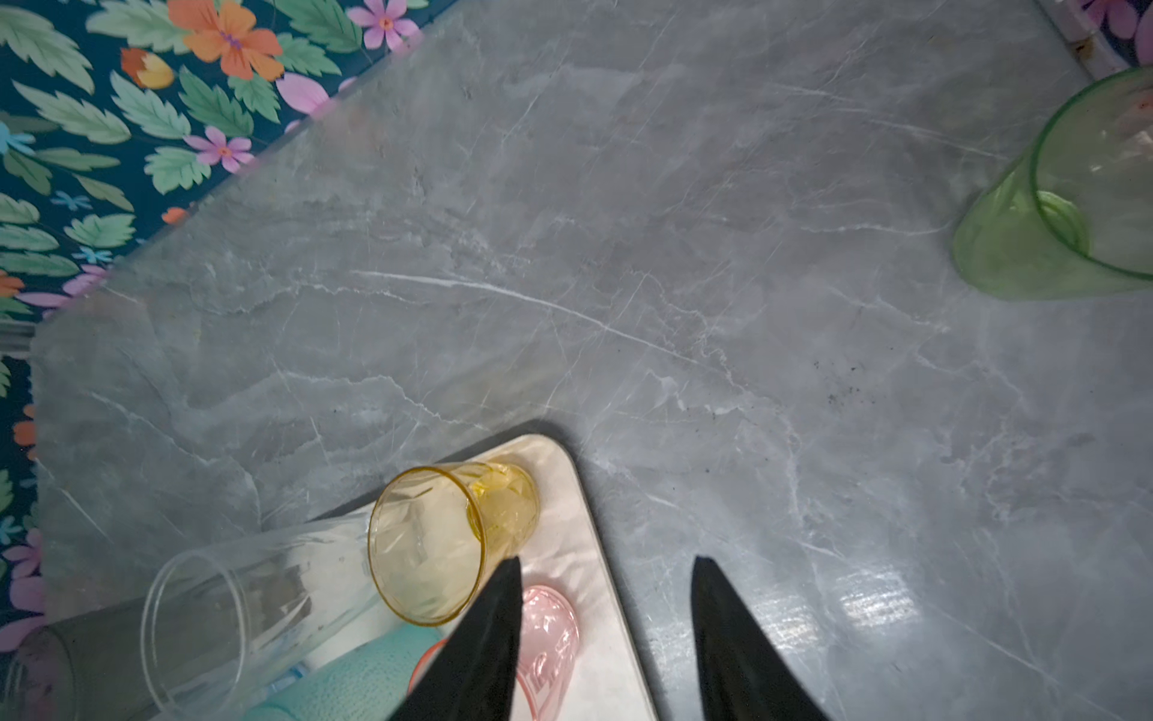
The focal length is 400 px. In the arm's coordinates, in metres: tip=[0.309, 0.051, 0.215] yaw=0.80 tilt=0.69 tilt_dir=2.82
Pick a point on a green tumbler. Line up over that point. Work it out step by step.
Green tumbler: at (1010, 250)
Where the gripper would land: (697, 465)
Gap right in the picture ≈ 0.158 m
Gap up in the picture ≈ 0.106 m
Picture right, in the arm's axes = (cos(yaw), sin(yaw)) = (cos(0.80), sin(0.80)) = (0.697, 0.717)
Picture up, in the arm's axes = (-sin(yaw), cos(yaw)) = (-0.717, 0.697)
Move = gap right · picture right + gap up · picture up = 0.158 · (0.697, 0.717) + 0.106 · (-0.717, 0.697) = (0.034, 0.187) m
Goal = tip + move = (0.309, 0.051) + (0.034, 0.187) = (0.343, 0.238) m
Length of the move = √(0.034² + 0.187²) = 0.190 m
Lined up before the move (within 0.02 m)? 0.190 ≥ 0.02, so no
